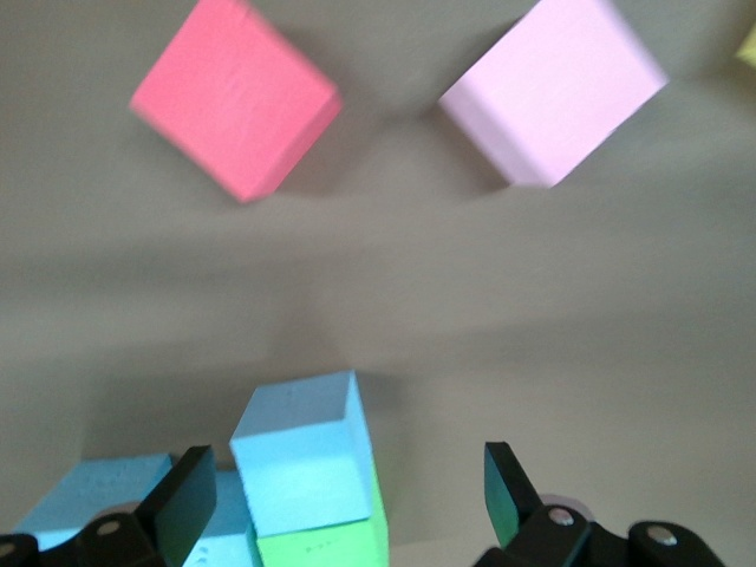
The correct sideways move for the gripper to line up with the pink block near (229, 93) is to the left.
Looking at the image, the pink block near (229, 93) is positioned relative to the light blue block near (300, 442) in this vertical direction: up.
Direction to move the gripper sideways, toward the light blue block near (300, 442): left.
